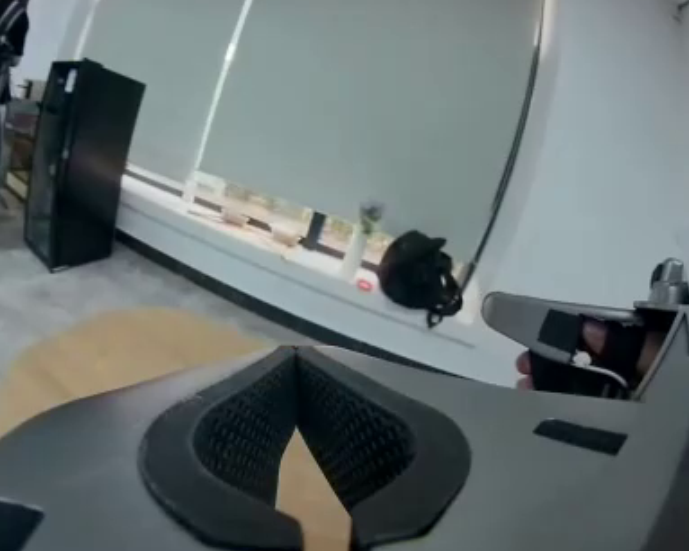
i need the depth for the surface at column 400, row 352
Use inches.
Answer:
56.1
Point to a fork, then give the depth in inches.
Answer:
fork not visible
Locate a backpack and estimate the distance from the camera (inches).
Answer:
column 420, row 276, 48.7 in
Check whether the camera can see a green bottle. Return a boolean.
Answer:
false
Distance of the black cabinet from camera < 20 in? Return a boolean.
Answer:
false
